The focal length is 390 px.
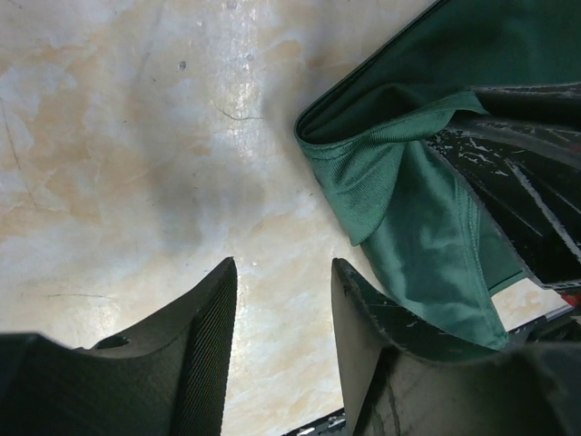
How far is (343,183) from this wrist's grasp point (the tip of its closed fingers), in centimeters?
4.3

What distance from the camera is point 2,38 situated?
9.8 cm

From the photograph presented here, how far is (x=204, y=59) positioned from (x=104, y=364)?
10.7 centimetres

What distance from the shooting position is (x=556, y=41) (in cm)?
19.0

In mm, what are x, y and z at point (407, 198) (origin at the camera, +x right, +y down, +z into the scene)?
(59, -10, 200)

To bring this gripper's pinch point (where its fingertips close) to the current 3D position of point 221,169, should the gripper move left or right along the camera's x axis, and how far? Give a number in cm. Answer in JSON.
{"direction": "left", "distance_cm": 2.4}

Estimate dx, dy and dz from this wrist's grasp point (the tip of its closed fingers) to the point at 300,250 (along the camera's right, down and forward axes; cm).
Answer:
(0.7, -0.4, 4.1)

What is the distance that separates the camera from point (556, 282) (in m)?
0.148

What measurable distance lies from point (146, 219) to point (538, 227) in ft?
0.486

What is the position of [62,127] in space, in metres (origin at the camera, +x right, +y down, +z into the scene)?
(-0.068, -0.027, 0.115)

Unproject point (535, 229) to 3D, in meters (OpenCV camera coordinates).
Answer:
(0.095, 0.004, 0.152)

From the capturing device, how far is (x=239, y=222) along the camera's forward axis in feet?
0.538

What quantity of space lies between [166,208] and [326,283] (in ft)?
0.336

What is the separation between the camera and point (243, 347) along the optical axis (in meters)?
0.206

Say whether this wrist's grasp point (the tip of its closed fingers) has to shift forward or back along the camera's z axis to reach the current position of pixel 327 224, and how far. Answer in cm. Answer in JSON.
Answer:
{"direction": "forward", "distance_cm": 4.1}

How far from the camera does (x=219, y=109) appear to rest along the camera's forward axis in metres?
0.136

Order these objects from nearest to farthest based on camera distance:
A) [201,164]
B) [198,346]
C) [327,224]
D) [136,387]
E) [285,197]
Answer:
[136,387]
[198,346]
[201,164]
[285,197]
[327,224]

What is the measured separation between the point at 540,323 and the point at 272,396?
1.110 feet

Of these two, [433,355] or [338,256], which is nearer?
[433,355]

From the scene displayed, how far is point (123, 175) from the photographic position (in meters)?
0.131

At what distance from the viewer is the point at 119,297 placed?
0.153m

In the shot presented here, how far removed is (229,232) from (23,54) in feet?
0.301

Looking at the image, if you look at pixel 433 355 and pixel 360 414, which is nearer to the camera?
pixel 433 355

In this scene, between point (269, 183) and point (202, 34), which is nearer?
point (202, 34)

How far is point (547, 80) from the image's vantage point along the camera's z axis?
19.8cm

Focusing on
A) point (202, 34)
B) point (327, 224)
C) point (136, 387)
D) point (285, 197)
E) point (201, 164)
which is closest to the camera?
point (136, 387)

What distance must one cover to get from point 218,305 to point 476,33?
0.517 feet
